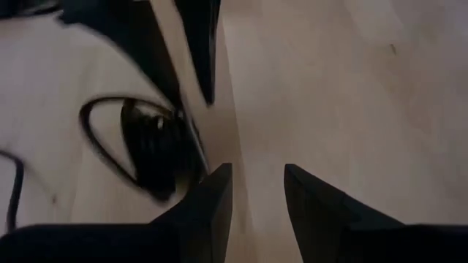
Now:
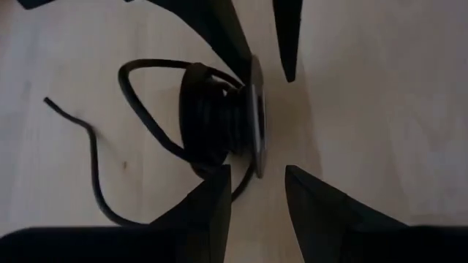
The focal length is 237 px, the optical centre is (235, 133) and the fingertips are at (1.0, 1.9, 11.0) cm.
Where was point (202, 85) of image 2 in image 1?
[141, 117]
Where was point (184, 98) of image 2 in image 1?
[127, 130]
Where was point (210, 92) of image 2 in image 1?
[148, 123]
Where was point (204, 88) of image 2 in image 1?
[142, 119]
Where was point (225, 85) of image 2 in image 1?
[160, 116]
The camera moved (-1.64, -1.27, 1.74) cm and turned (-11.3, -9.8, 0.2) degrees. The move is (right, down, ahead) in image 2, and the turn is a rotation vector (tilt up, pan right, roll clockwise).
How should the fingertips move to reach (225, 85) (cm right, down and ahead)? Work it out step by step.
In image 1: (160, 116)
Lens distortion: small
Corrected for the turn = (160, 116) rotated by (11.3, 9.8, -0.2) degrees = (201, 69)
Parallax in x = 201 - 225 = -24 px
Pixels from centre = 201 - 235 = -34 px
Depth = (focal length * move right - pixels from centre * move ahead) / parallax = (237 * (-1.64) - (-34) * 1.74) / (-24) = (-388.68 - (-59.16)) / (-24) = -329.52 / (-24) = 13.7 cm
Right of the camera = (x - centre x) * depth / focal length = (225 - 235) * 13.7 / 237 = -0.6 cm
Down from the camera = (y - centre y) * depth / focal length = (85 - 133) * 13.7 / 237 = -2.8 cm
From the fingertips = (right, down, depth) - fingertips = (-0.6, -2.8, 13.7) - (1.0, 1.9, 11.0) = (-1.6, -4.7, 2.7) cm
Would the fingertips close on that exact spot? no
